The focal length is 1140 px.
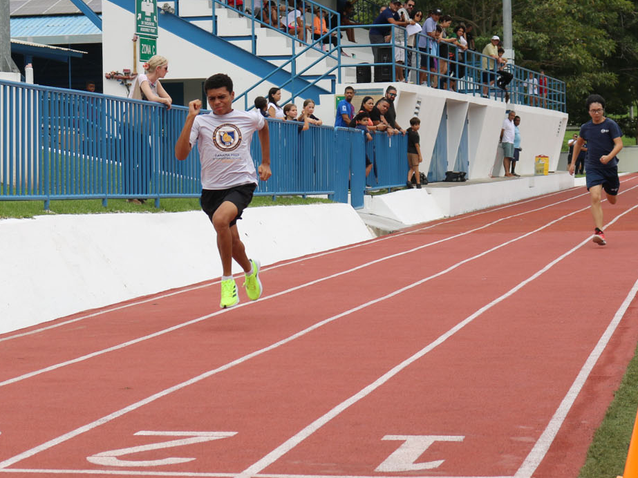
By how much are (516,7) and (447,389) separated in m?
47.2

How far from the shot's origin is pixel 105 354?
29.3 feet

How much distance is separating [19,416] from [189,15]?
2058 cm

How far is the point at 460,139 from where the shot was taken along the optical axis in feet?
107

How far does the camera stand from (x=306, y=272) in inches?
588

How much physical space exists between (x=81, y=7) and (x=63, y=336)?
18.3 m

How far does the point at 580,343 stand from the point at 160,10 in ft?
62.5

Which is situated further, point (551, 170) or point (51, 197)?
point (551, 170)

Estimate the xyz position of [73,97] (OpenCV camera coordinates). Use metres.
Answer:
(-2.84, -1.63, 13.02)

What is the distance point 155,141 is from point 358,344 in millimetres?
6579

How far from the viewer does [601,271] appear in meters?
14.0

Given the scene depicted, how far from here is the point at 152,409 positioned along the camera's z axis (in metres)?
6.80

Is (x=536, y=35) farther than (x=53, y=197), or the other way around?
(x=536, y=35)

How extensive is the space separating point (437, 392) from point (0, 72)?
7.85 m

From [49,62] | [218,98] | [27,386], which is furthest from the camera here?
[49,62]

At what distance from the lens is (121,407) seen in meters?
6.89

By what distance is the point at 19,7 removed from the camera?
135ft

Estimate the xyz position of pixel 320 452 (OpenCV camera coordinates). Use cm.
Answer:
(1, 107, 573)

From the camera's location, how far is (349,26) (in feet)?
78.8

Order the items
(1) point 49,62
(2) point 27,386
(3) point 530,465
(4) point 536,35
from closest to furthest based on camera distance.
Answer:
1. (3) point 530,465
2. (2) point 27,386
3. (1) point 49,62
4. (4) point 536,35

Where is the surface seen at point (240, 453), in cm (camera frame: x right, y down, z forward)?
(-39, 107, 572)

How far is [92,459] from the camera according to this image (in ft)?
18.5
